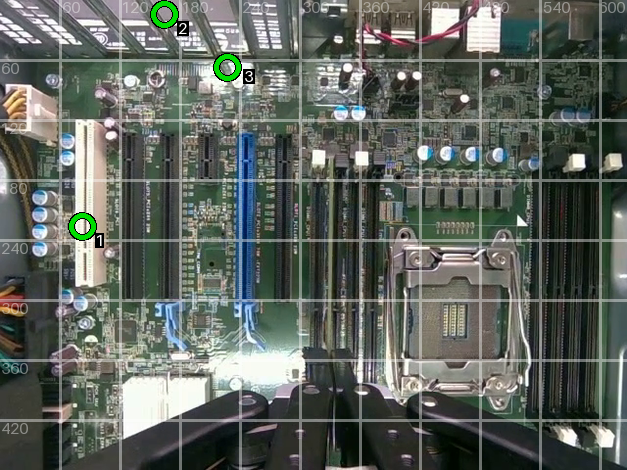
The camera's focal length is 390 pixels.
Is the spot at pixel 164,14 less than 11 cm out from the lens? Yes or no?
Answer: No
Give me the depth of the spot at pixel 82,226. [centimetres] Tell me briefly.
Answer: 19.8 cm.
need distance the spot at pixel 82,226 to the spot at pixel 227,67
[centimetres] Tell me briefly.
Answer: The distance is about 11.5 cm.
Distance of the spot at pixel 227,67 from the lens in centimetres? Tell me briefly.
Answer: It's about 21.2 cm away.
